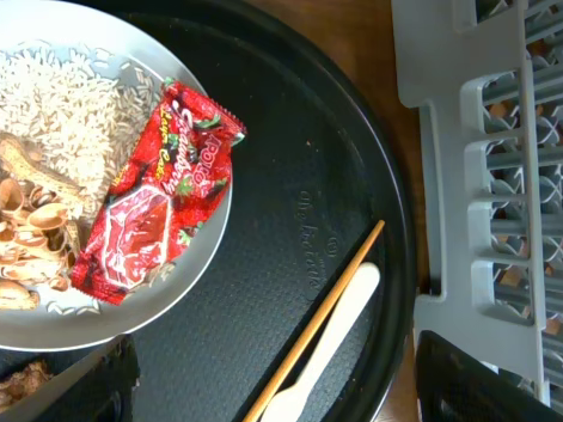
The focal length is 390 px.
Suppose the left side of the image were blacked out. Would the red shiny foil wrapper near 153,197 be hidden? Answer in JSON.
Answer: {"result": "yes"}
Setting something down next to the white plastic fork near 338,322 but not between the white plastic fork near 338,322 and the red shiny foil wrapper near 153,197, which side of the white plastic fork near 338,322 should it go, right or left? Answer in JSON.
Answer: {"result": "right"}
To get the pale round plate near 136,306 centred in the shot as soon as possible, should the camera turn left or right? Answer in JSON.
Answer: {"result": "left"}
On the horizontal interval spanning the centers of the pale loose rice near 29,101 and the white plastic fork near 338,322, which end, right or left, is the pale loose rice near 29,101 at? Answer in JSON.
Answer: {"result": "left"}
If one person said the thin wooden chopstick near 341,281 is left of the pale loose rice near 29,101 and another said the pale loose rice near 29,101 is left of the thin wooden chopstick near 341,281, which claim would be wrong, the first claim or the second claim? Answer in JSON.
Answer: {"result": "the first claim"}
Coming at the thin wooden chopstick near 341,281 from the side opposite the gripper: is that from the left or right in the image? Answer in JSON.
Answer: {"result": "right"}
